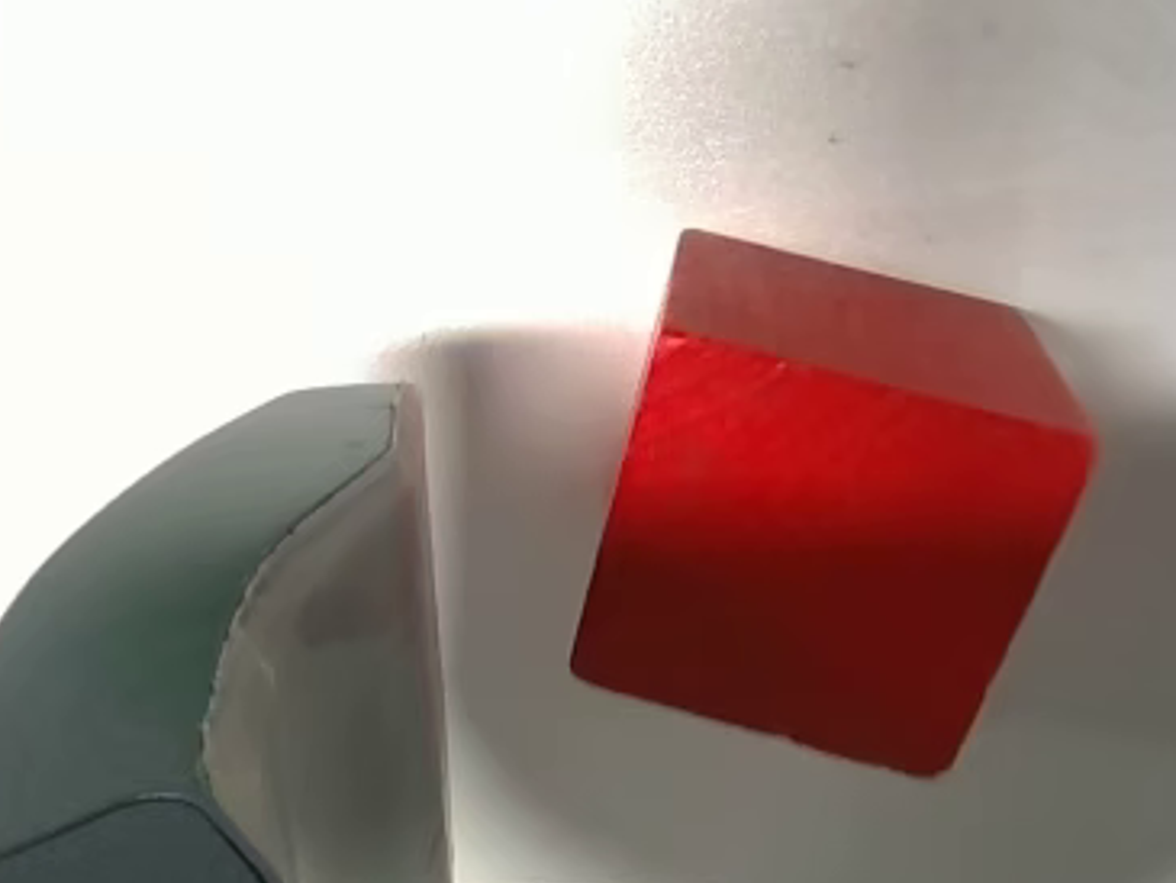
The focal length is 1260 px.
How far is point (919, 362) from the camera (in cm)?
11.4
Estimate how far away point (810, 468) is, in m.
0.110
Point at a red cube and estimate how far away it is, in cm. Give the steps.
Location: (861, 449)
Edge pixels: (625, 452), (1045, 563)
Size in pixels = √((1045 - 625)² + (563 - 452)²) = 434 px
Physical size ≈ 3.7 cm
Distance = focal length · physical size / size in pixels = 1260 · 3.7 / 434 = 10.7 cm
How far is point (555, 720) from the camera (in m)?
0.184
